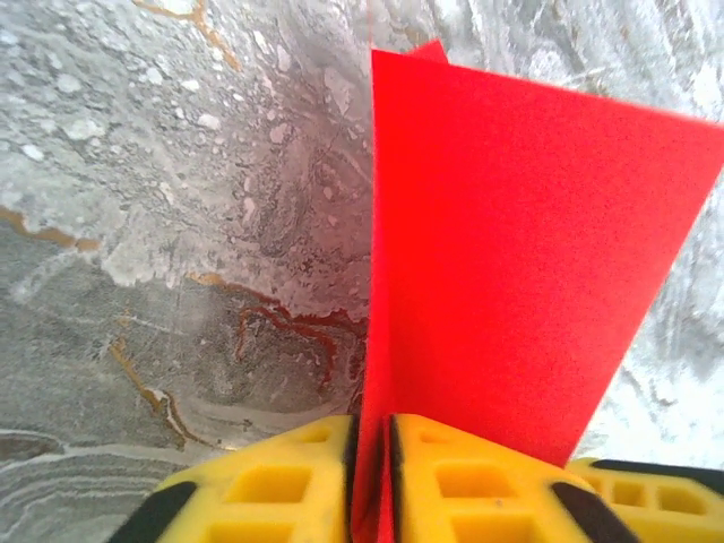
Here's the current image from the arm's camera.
- Need depth of the point at (258, 432) from the camera.
- From the viewpoint of this photo, the point at (258, 432) is 10.2 centimetres away.
- So is the point at (156, 285) further from the camera than 4.3 centimetres, would you say? (Y/N)
- Y
- Please determine whether the point at (171, 382) is closer to the camera than the point at (663, 335). (Y/N)
- Y
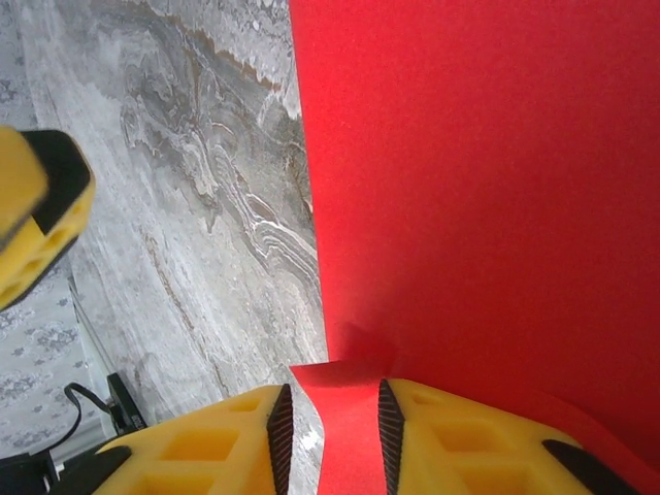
- Need depth of the point at (105, 207) from the camera.
- From the viewpoint of this photo, the point at (105, 207) is 28.2 centimetres away.
- So is the point at (183, 94) further from the camera than 9.9 centimetres, would you say? (Y/N)
- Y
- Please determine whether the point at (96, 26) is closer to the camera than the point at (39, 365). (Y/N)
- Y
